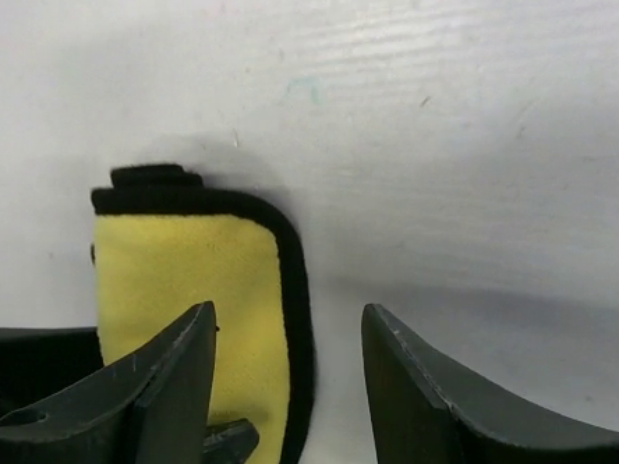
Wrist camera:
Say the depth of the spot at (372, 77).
17.8 centimeters
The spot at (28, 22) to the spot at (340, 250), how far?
20.5 centimeters
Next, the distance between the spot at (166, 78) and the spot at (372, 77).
9.6 centimeters
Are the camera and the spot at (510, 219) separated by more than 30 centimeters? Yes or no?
no
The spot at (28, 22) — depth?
27.5 centimeters
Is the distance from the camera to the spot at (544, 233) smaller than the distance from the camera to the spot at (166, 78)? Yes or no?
yes
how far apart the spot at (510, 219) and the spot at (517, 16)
5.6 centimeters
